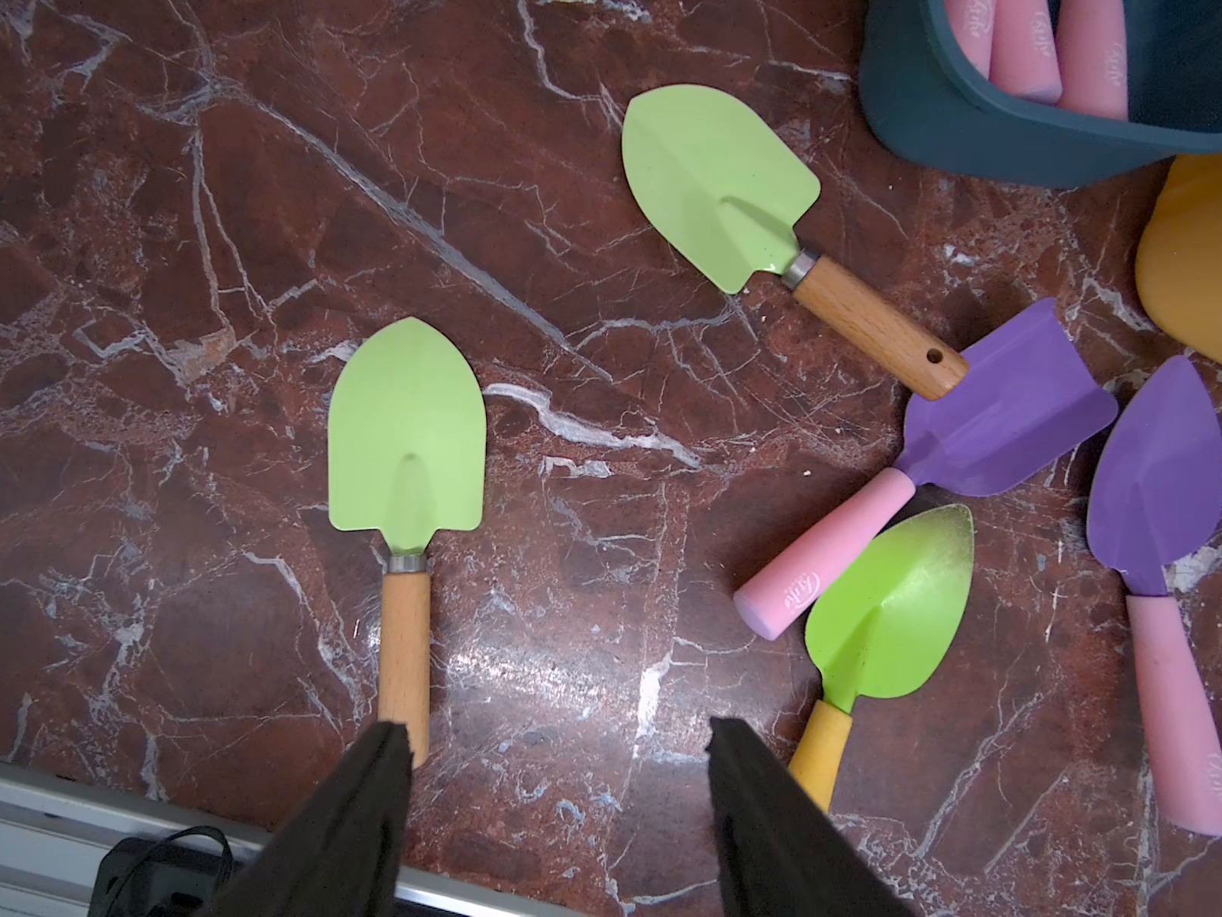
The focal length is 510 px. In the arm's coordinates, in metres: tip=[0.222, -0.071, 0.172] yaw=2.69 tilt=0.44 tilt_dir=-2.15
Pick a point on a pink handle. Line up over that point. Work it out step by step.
Pink handle: pixel (785, 587)
Spot straight below the gripper: (537, 553)
Gap right in the image ≈ 0.114 m
Gap up in the image ≈ -0.011 m
Image right, in the arm's axes = (cos(yaw), sin(yaw)) = (cos(2.69), sin(2.69)) = (-0.900, 0.436)
Image up, in the arm's axes = (-sin(yaw), cos(yaw)) = (-0.436, -0.900)
Move = gap right × image right + gap up × image up = 0.114 × (-0.900, 0.436) + (-0.011) × (-0.436, -0.900) = (-0.098, 0.060) m
New position = tip + move = (0.222, -0.071) + (-0.098, 0.060) = (0.124, -0.011) m
Distance to move = √((-0.098)² + 0.060²) = 0.115 m
Already lined up (within 0.02 m)? 0.115 ≥ 0.02, so no
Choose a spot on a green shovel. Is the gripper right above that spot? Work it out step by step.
Green shovel: pixel (408, 422)
Spot straight below the gripper: (537, 553)
Gap right in the image ≈ -0.061 m
Gap up in the image ≈ 0.062 m
Image right, in the arm's axes = (cos(yaw), sin(yaw)) = (cos(2.69), sin(2.69)) = (-0.900, 0.436)
Image up, in the arm's axes = (-sin(yaw), cos(yaw)) = (-0.436, -0.900)
Move = gap right × image right + gap up × image up = -0.061 × (-0.900, 0.436) + 0.062 × (-0.436, -0.900) = (0.028, -0.082) m
New position = tip + move = (0.222, -0.071) + (0.028, -0.082) = (0.250, -0.153) m
Distance to move = √(0.028² + (-0.082)²) = 0.087 m
Lined up (within 0.02 m)? 0.087 ≥ 0.02, so no
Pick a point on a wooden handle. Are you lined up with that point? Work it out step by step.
Wooden handle: pixel (913, 354)
Spot straight below the gripper: (537, 553)
Gap right in the image ≈ 0.169 m
Gap up in the image ≈ 0.087 m
Image right, in the arm's axes = (cos(yaw), sin(yaw)) = (cos(2.69), sin(2.69)) = (-0.900, 0.436)
Image up, in the arm's axes = (-sin(yaw), cos(yaw)) = (-0.436, -0.900)
Move = gap right × image right + gap up × image up = 0.169 × (-0.900, 0.436) + 0.087 × (-0.436, -0.900) = (-0.190, -0.005) m
New position = tip + move = (0.222, -0.071) + (-0.190, -0.005) = (0.032, -0.076) m
Distance to move = √((-0.190)² + (-0.005)²) = 0.190 m
Lined up (within 0.02 m)? 0.190 ≥ 0.02, so no
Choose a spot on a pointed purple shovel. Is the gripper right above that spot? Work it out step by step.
Pointed purple shovel: pixel (1157, 494)
Spot straight below the gripper: (537, 553)
Gap right in the image ≈ 0.323 m
Gap up in the image ≈ 0.024 m
Image right, in the arm's axes = (cos(yaw), sin(yaw)) = (cos(2.69), sin(2.69)) = (-0.900, 0.436)
Image up, in the arm's axes = (-sin(yaw), cos(yaw)) = (-0.436, -0.900)
Move = gap right × image right + gap up × image up = 0.323 × (-0.900, 0.436) + 0.024 × (-0.436, -0.900) = (-0.301, 0.119) m
New position = tip + move = (0.222, -0.071) + (-0.301, 0.119) = (-0.079, 0.048) m
Distance to move = √((-0.301)² + 0.119²) = 0.324 m
Lined up (within 0.02 m)? 0.324 ≥ 0.02, so no
